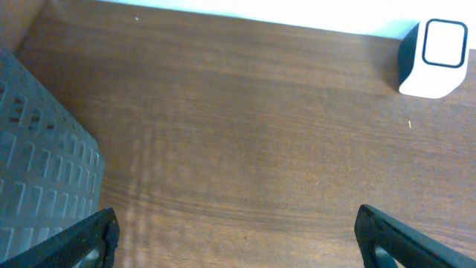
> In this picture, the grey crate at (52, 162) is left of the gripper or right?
Left.
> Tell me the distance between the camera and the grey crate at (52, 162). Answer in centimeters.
26.5 cm.
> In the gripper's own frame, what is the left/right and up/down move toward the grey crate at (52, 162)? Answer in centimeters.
Left 20.7 cm; down 7.2 cm.
